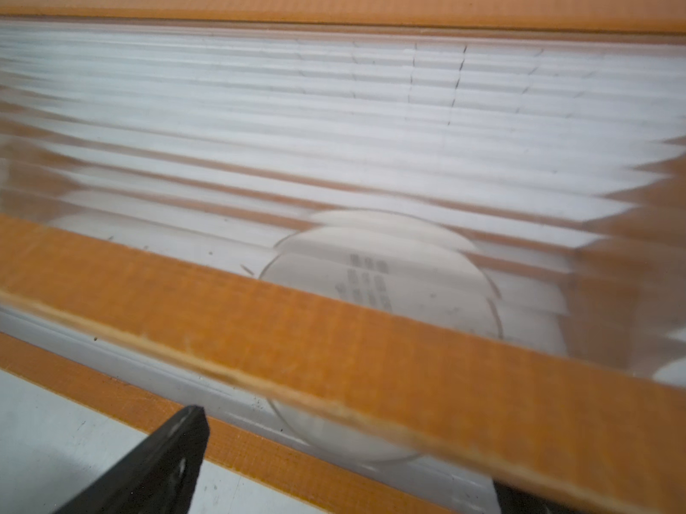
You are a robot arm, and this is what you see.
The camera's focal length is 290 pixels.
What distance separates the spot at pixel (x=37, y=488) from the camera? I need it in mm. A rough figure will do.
It's roughly 192 mm from the lens.

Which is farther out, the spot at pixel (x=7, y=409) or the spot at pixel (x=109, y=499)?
That would be the spot at pixel (x=7, y=409).

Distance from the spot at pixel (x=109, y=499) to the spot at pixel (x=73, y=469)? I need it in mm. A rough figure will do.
Roughly 205 mm.

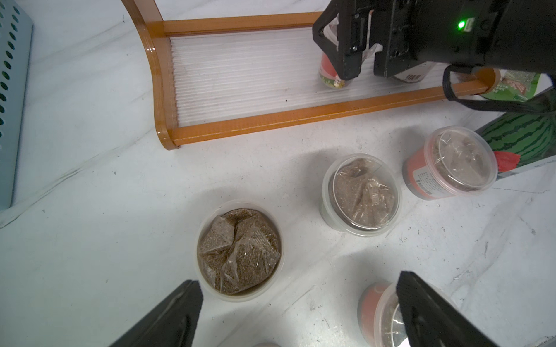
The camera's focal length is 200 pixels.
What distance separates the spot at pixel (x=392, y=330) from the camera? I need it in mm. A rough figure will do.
It's roughly 153 mm from the lens.

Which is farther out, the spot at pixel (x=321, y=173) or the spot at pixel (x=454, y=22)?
That would be the spot at pixel (x=321, y=173).

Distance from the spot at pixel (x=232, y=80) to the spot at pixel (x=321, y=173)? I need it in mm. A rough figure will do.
Roughly 177 mm.

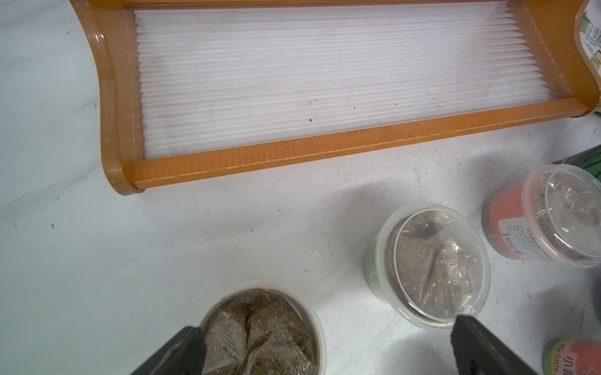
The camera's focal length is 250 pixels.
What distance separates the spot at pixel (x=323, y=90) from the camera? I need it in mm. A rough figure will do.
It's roughly 255 mm from the lens.

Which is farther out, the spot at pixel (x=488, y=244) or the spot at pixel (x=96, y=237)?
That would be the spot at pixel (x=488, y=244).

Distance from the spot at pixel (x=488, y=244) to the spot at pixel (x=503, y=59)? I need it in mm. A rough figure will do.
Roughly 224 mm.

